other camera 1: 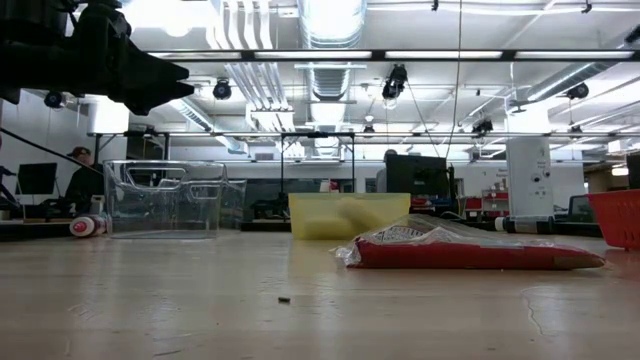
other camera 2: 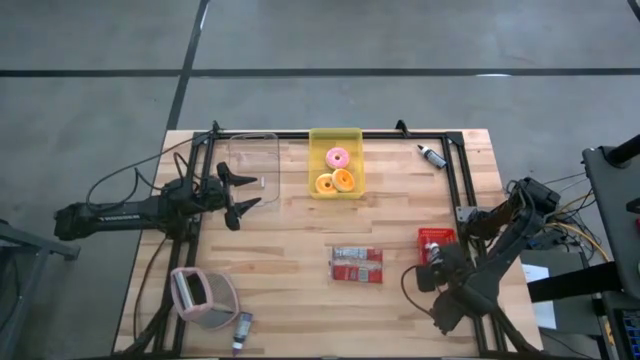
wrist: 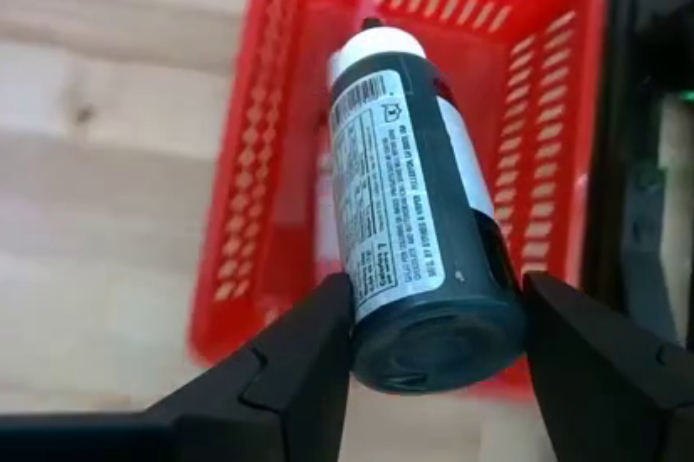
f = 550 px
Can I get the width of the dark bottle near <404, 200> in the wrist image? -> roughly 3.4 cm
